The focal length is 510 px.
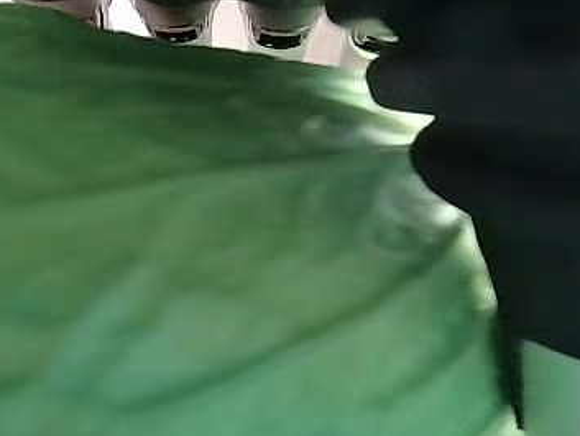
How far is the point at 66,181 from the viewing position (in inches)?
3.15

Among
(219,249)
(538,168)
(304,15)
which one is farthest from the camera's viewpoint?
(304,15)

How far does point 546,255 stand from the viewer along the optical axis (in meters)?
0.074

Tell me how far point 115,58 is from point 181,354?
2.26 inches

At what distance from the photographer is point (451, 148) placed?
0.242 ft

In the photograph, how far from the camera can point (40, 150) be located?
80 mm

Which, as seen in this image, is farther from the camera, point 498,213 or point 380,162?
point 380,162

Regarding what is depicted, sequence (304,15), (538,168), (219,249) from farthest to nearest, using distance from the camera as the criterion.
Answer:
(304,15)
(219,249)
(538,168)

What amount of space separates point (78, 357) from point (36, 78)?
4.8 centimetres

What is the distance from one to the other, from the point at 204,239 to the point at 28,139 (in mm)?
33

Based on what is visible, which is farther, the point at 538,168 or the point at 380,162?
the point at 380,162

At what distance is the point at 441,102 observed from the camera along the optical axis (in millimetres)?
67

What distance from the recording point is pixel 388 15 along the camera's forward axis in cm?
6.4

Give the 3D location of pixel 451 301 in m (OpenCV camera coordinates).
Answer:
(0.029, 0.016, 0.098)

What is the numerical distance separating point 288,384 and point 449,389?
31mm

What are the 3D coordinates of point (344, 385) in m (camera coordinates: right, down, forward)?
(0.009, 0.029, 0.089)

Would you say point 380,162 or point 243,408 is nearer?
point 243,408

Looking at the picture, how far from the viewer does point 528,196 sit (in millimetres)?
70

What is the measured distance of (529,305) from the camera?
0.081 metres

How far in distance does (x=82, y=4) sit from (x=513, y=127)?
0.082 m

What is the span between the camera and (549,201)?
0.069 metres

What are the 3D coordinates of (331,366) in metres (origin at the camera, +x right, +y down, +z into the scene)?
(0.007, 0.026, 0.089)
